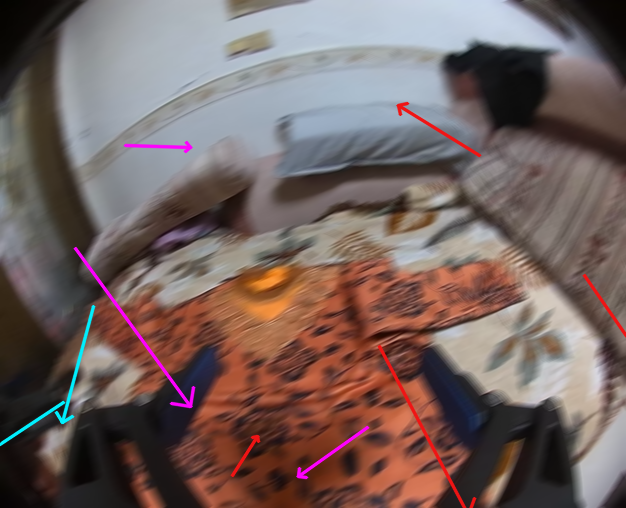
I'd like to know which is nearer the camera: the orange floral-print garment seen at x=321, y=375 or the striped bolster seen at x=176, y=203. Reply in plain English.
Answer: Between the orange floral-print garment seen at x=321, y=375 and the striped bolster seen at x=176, y=203, the one closer to the camera is the orange floral-print garment.
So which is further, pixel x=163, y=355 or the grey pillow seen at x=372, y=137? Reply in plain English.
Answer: Seen from the camera, of pixel x=163, y=355 and the grey pillow seen at x=372, y=137 the further one is the grey pillow seen at x=372, y=137.
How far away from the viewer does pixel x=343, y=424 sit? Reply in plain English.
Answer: Pixel x=343, y=424 has a depth from the camera of 23.3 centimeters.
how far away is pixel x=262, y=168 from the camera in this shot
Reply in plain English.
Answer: In camera coordinates, pixel x=262, y=168 has a depth of 67.6 centimeters.
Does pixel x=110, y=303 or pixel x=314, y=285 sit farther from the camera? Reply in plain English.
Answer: As for pixel x=110, y=303 and pixel x=314, y=285, the farther away is pixel x=110, y=303.
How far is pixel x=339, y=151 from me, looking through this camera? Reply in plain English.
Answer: The depth of pixel x=339, y=151 is 57.1 centimeters.
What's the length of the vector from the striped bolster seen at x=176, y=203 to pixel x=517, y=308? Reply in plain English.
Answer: The striped bolster seen at x=176, y=203 and pixel x=517, y=308 are 80.7 centimeters apart.
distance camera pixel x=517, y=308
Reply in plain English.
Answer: The camera depth at pixel x=517, y=308 is 29.9 centimeters.
